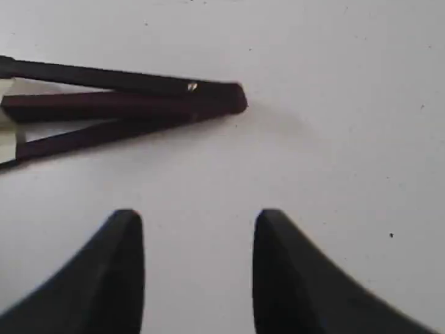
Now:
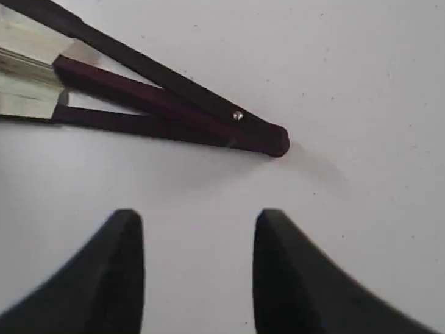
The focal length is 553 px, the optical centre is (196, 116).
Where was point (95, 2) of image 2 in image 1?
[33, 48]
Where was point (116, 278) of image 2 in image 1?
on the gripper
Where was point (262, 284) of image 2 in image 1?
on the gripper
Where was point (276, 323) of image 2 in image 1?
on the gripper
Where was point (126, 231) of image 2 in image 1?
on the gripper
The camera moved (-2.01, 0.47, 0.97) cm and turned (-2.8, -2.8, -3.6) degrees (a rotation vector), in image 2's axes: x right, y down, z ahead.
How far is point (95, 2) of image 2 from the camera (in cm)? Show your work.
Same point in image 1: (33, 48)
Lens distortion: small
Corrected for the turn = (33, 48) rotated by (2.8, 2.8, 3.6) degrees = (66, 12)
Disparity in x = 66 - 95 = -29 px
Pixels from centre = 66 - 196 = -130 px
Depth = (focal length · move right - pixels from centre · move ahead) / disparity = (553 · (-2.01) - (-130) · 0.97) / (-29) = (-1111.53 - (-126.1)) / (-29) = -985.43 / (-29) = 34.0 cm
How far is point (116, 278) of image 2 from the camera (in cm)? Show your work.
Same point in image 1: it moves with the camera, so can't triangulate
Depth ≈ 8.7 cm
